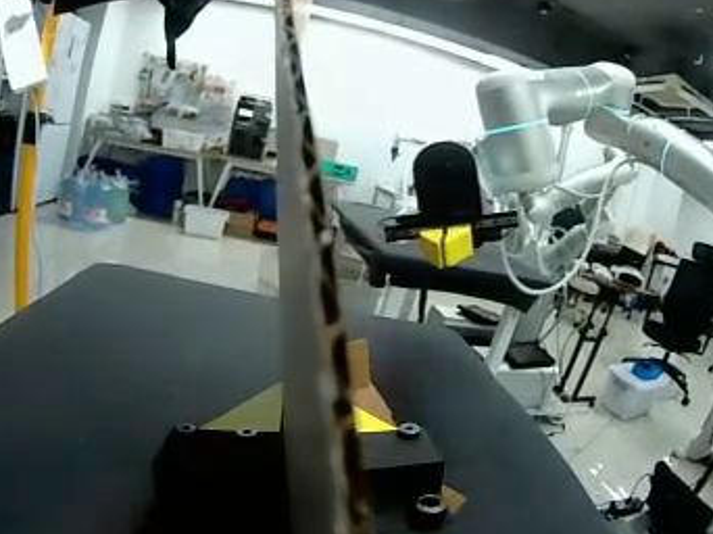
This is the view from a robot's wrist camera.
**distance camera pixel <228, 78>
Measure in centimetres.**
Its depth is about 441.8 centimetres.

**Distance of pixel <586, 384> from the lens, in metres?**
Around 2.594 metres.

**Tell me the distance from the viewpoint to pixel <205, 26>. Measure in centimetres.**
Maybe 424.6 centimetres.

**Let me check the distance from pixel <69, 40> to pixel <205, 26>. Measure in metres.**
The distance is about 1.626 metres.

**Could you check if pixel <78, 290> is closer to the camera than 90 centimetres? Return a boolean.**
True

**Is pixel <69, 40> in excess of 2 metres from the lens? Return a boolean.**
True

